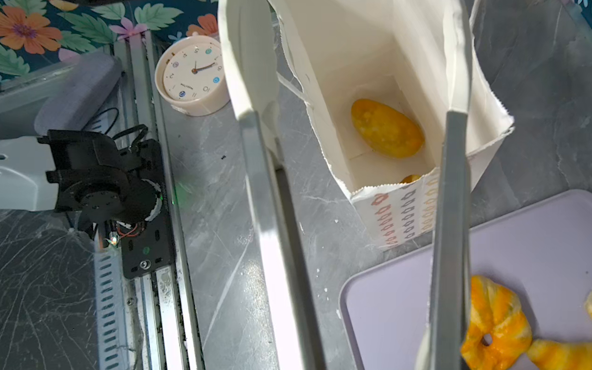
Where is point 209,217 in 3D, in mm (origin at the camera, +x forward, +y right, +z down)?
(530, -122, 47)

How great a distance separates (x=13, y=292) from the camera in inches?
22.76

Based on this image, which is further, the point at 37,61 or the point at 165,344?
the point at 37,61

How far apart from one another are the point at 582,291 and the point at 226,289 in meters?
0.482

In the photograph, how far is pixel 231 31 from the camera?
10.1 centimetres

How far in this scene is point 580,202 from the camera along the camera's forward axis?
360 millimetres

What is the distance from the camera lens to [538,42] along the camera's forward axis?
1.467 ft

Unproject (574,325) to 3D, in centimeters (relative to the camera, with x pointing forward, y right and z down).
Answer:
(32.6, 34.5, 16.6)

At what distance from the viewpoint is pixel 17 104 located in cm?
70.5

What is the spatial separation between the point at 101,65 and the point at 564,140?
75.8 cm

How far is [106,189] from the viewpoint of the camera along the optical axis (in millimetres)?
435

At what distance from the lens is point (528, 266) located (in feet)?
1.185

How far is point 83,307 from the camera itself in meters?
0.537

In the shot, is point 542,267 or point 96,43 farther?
point 96,43

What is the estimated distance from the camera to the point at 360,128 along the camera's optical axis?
450 millimetres

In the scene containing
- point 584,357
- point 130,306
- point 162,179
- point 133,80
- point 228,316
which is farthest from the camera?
point 133,80

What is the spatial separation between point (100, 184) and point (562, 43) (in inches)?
26.88

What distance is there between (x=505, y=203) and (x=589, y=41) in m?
0.318

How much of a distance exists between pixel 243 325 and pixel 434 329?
43.6 centimetres

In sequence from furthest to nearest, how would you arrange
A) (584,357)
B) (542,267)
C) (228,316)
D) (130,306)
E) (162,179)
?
(162,179), (130,306), (228,316), (542,267), (584,357)

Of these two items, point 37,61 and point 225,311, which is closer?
point 225,311

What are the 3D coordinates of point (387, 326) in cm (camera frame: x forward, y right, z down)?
(39.9, 12.2, 17.4)

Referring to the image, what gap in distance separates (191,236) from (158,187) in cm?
9.1
